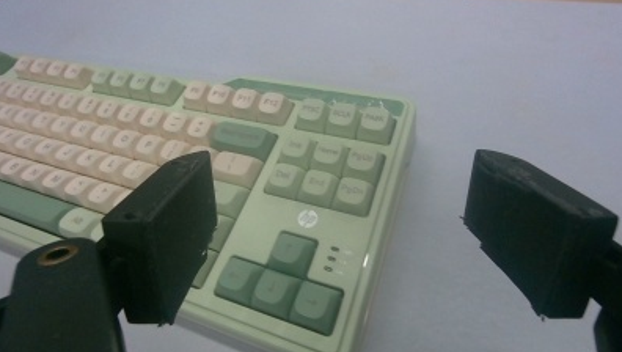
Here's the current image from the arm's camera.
### Is the camera more than 9.5 centimetres away from the spot at (x=252, y=153)? Return a boolean.
true

### How far away from the viewer does the spot at (x=288, y=137) sit? No need to be exact. Tell me briefly.
Somewhere near 20 centimetres.

### The spot at (x=594, y=231) nearer to the lens than the spot at (x=270, y=139)? Return a boolean.
true

### So how far away from us is the spot at (x=173, y=27) in this picture? No need to be exact. Tell me briefly.
About 36 centimetres from the camera.

### How far off is the spot at (x=181, y=277) from whoever took this picture? No need to be exact. Answer in a sentence.
That's 8 centimetres.

### How far off is the spot at (x=44, y=22) from whoever took this picture? No need to be exact. Answer in a sentence.
It's about 41 centimetres away.

